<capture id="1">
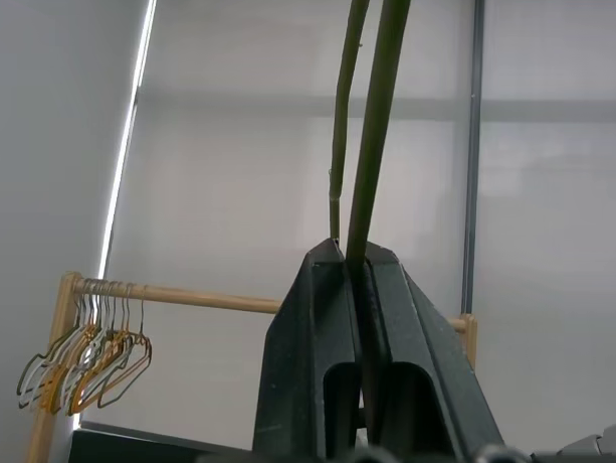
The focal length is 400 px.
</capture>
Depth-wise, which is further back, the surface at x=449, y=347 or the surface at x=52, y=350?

The surface at x=52, y=350

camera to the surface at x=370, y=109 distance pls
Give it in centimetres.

Roughly 6.9 centimeters

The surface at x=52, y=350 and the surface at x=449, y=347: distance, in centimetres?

Roughly 74.8 centimeters

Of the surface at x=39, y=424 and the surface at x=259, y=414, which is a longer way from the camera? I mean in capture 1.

The surface at x=39, y=424

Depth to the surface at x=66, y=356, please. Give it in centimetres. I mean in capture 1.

Roughly 64.4 centimeters

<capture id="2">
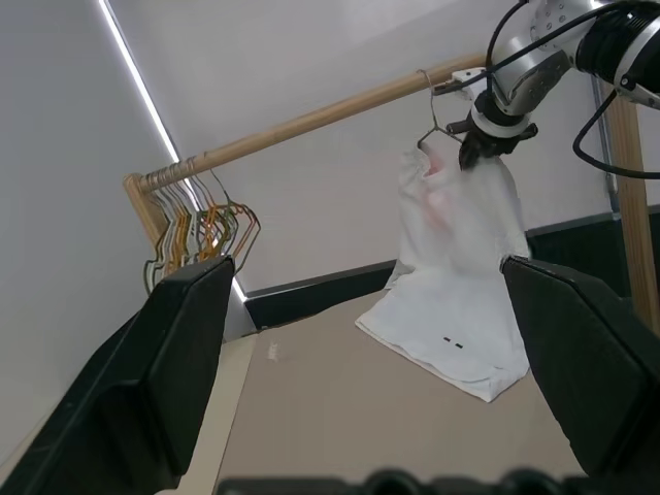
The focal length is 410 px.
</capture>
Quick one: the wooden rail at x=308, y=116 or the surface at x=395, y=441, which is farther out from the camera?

The wooden rail at x=308, y=116

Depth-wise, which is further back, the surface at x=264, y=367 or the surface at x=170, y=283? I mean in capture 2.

The surface at x=264, y=367

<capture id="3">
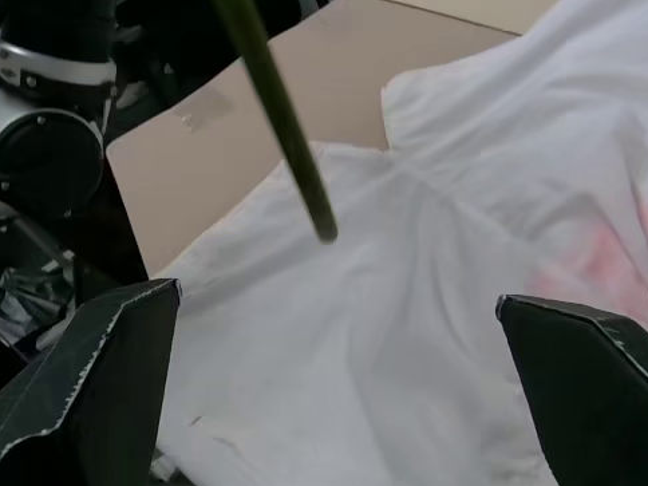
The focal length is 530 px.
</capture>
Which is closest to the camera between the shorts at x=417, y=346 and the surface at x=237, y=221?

The shorts at x=417, y=346

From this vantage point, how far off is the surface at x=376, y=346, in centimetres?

Roughly 29.6 centimeters

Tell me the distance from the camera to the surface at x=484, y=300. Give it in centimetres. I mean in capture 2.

Roughly 56.4 centimeters

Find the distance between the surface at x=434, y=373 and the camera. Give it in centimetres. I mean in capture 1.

Roughly 6.2 centimeters

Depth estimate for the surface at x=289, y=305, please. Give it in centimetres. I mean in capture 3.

Roughly 34.6 centimeters

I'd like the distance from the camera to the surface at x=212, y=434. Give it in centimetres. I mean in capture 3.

Roughly 28.9 centimeters

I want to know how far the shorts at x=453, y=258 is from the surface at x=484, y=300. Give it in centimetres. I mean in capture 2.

Roughly 11.6 centimeters

